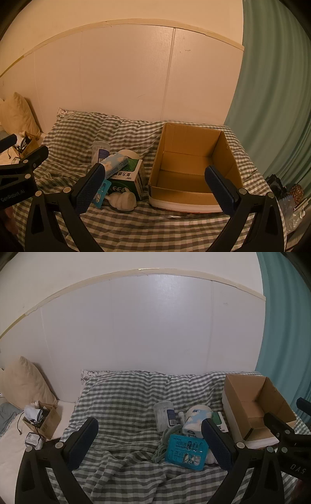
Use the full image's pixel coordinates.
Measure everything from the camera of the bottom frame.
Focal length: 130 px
In terms of distance from the camera, does the surface at 195,360 exceed the bed at 122,398? Answer yes or no. Yes.
Find the distance between the surface at 156,284 and the bed at 122,398. [cm] Around 42 cm.
Which is closer: the surface at 156,284, the surface at 150,375? The surface at 156,284.
What distance separates the wall at 133,325 from the camera? [cm] Around 44 cm.
The surface at 226,308 closer than the surface at 199,418? Answer yes or no. No.
